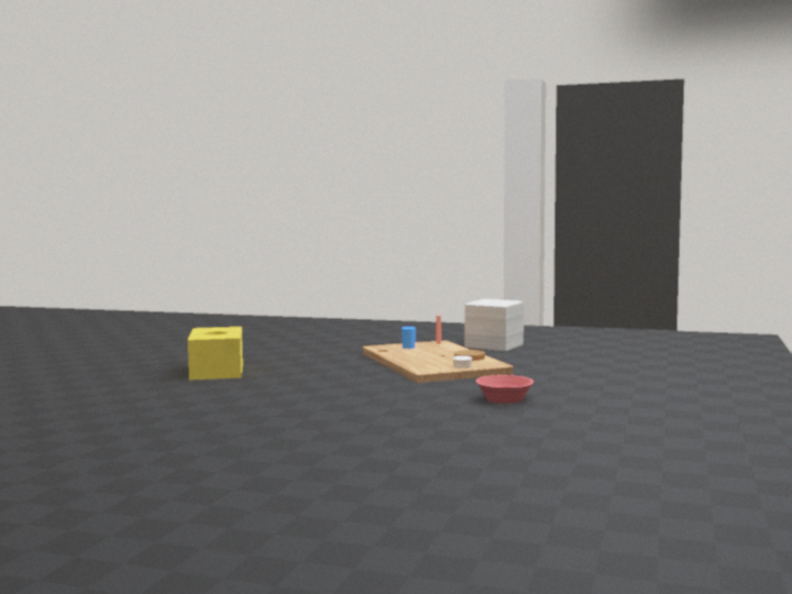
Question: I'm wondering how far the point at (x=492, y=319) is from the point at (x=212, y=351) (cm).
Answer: 34

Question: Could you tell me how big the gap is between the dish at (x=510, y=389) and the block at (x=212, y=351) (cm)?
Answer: 26

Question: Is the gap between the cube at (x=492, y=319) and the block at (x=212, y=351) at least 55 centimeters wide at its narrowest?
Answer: No

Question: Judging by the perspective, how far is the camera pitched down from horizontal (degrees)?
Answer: 7

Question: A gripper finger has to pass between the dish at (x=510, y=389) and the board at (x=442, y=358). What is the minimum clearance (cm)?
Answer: 7

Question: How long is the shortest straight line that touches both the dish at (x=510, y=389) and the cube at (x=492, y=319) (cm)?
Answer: 22

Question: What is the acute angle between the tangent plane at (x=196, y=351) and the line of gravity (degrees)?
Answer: 0

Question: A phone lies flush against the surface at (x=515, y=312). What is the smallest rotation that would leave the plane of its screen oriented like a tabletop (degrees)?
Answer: 90

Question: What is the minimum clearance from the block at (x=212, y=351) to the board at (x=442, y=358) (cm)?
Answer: 15

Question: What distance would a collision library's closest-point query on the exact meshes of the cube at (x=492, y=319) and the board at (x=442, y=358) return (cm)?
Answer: 2

